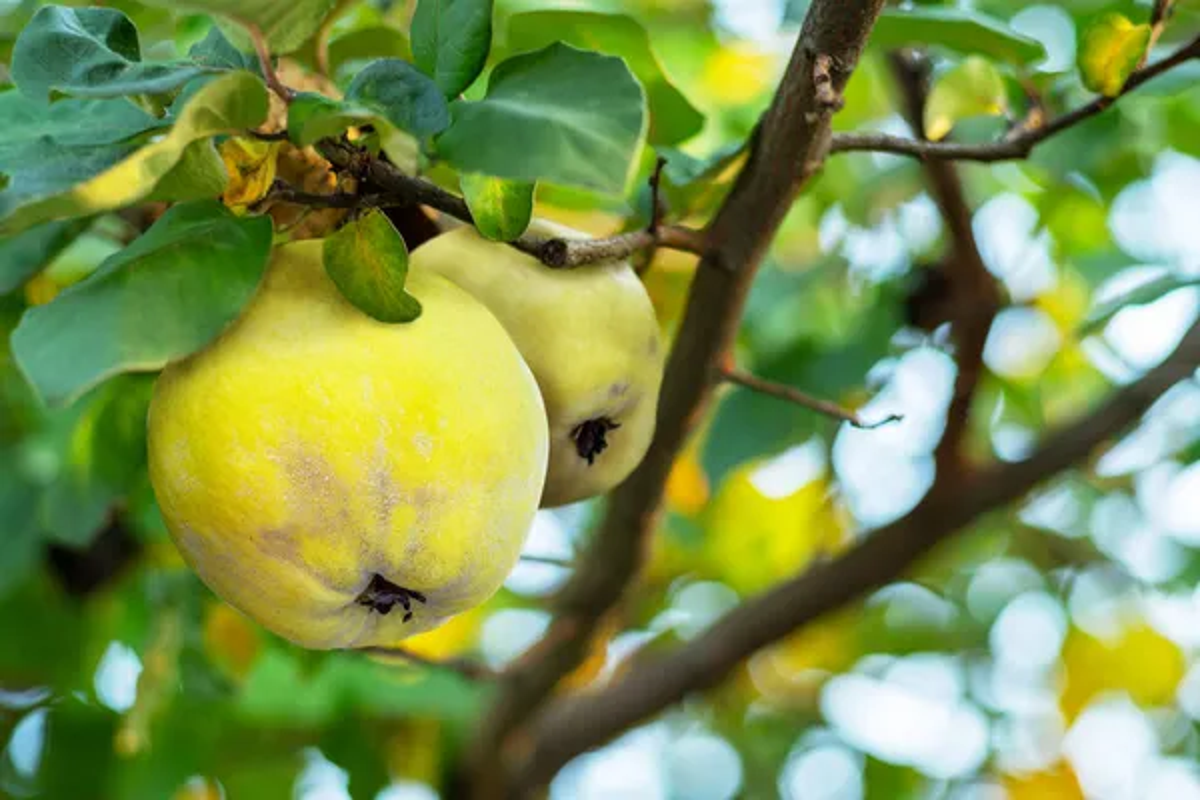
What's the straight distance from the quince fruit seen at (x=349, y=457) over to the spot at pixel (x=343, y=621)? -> 5.3cm
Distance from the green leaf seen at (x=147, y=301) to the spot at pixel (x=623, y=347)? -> 14.0cm
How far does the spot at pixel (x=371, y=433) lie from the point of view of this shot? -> 47.7cm
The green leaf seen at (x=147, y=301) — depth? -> 46.5cm
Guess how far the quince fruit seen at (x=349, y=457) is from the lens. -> 47.7cm
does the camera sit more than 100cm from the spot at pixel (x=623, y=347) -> no
